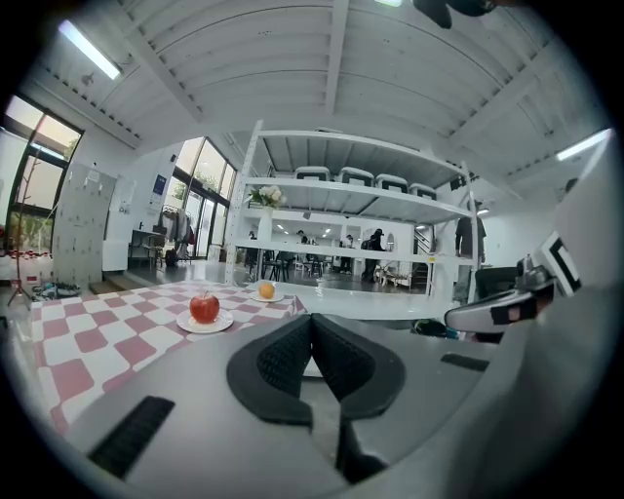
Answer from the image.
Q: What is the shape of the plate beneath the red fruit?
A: Round
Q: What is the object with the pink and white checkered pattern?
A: It is a tablecloth.
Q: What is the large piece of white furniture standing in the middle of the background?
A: A shelving unit
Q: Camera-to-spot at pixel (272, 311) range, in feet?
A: 1.6 ft
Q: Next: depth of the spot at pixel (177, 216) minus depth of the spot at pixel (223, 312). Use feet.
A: 8.9 ft
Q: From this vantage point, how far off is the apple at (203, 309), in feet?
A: 1.0 ft
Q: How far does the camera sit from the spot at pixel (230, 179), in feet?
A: 18.8 ft
